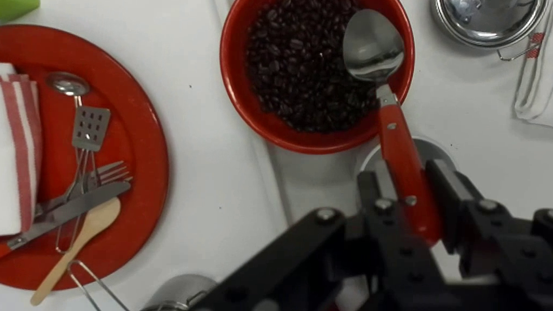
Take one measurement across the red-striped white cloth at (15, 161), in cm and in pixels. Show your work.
Physical size ≈ 14.8 cm
Edge pixels: (15, 73), (15, 233)
Size in the image = 233 - 73 = 160 px
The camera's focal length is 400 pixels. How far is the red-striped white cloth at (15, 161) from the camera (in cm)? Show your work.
Depth = focal length * physical size / size in the image = 400 * 14.8 / 160 = 37.0 cm
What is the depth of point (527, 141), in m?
0.40
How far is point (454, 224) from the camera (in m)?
0.14
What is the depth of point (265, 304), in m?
0.09
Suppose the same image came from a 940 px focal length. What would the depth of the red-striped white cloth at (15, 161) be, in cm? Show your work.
Depth = focal length * physical size / size in the image = 940 * 14.8 / 160 = 87.0 cm
